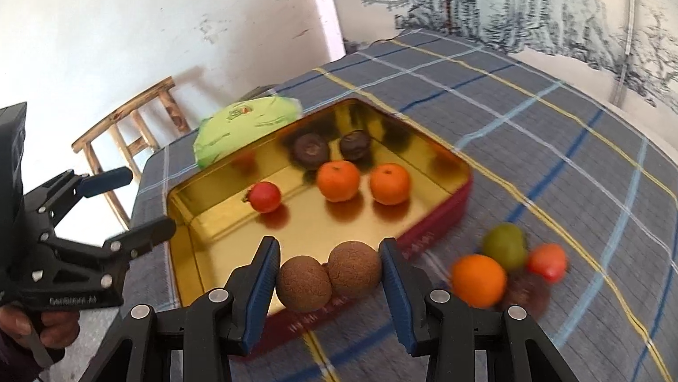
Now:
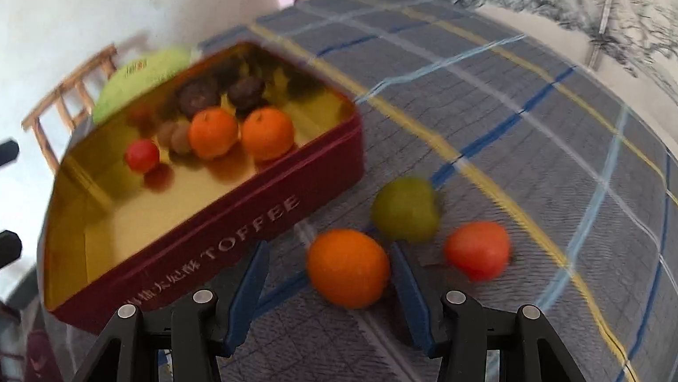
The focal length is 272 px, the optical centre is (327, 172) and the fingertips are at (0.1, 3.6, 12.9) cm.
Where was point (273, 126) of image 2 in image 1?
[400, 178]
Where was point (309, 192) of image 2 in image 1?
[438, 230]
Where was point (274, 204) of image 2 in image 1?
[417, 241]
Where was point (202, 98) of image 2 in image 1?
[317, 147]
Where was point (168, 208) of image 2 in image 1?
[291, 243]
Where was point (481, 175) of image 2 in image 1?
[542, 211]
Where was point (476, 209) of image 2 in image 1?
[541, 237]
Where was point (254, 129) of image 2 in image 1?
[383, 179]
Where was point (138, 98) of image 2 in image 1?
[252, 142]
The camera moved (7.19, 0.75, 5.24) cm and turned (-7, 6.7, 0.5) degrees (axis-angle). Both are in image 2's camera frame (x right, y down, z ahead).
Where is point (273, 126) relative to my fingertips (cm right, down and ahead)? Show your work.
In image 1: (400, 178)
Lens distortion: small
Corrected for the turn = (400, 178) rotated by (7, -6.7, -0.5) degrees = (367, 144)
Parallax in x = 367 − 273 = 94 px
Pixels from centre = 367 − 327 = 40 px
Depth = (focal length × move right − pixels from centre × move ahead) ÷ parallax = (272 × 7.19 − 40 × 5.24) ÷ 94 = (1955.68 − 209.6) ÷ 94 = 1746.08 ÷ 94 = 18.6 cm
Right of the camera = (x − centre x) × depth ÷ focal length = (273 − 327) × 18.6 ÷ 272 = -3.7 cm
Down from the camera = (y − centre y) × depth ÷ focal length = (126 − 172) × 18.6 ÷ 272 = -3.1 cm
From the fingertips = (right, down, depth) − fingertips = (-3.7, -3.1, 18.6) − (0.1, 3.6, 12.9) = (-3.8, -6.7, 5.7) cm
If I closed now, would that point be between the fingertips? no
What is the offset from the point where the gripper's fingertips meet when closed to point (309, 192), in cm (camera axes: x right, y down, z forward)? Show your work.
In image 1: (438, 230)
Lens distortion: too large to triangulate
Estimated depth ≈ 15.0 cm
Right of the camera = (x − centre x) × depth ÷ focal length = (309 − 327) × 15.0 ÷ 272 = -1.0 cm
Down from the camera = (y − centre y) × depth ÷ focal length = (192 − 172) × 15.0 ÷ 272 = 1.1 cm
From the fingertips = (right, down, depth) − fingertips = (-1.0, 1.1, 15.0) − (0.1, 3.6, 12.9) = (-1.1, -2.5, 2.1) cm
If I closed now, would that point be between the fingertips? no
